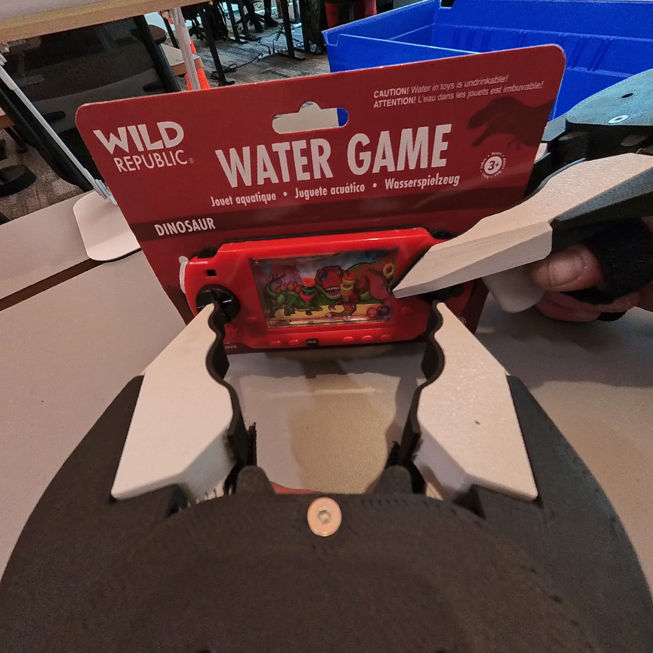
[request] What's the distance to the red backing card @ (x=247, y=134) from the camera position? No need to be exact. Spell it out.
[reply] Eleven centimetres
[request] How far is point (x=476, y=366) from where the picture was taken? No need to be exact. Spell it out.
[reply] Nine centimetres
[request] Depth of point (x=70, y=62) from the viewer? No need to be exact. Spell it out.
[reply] Eighty-four centimetres
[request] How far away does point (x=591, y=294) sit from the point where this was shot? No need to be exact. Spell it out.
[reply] Twelve centimetres
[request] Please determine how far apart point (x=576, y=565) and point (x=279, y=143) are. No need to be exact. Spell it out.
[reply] Fifteen centimetres
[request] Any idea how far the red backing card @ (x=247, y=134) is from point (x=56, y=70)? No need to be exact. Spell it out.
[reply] One hundred twenty-eight centimetres
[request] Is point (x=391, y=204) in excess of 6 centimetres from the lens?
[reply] Yes
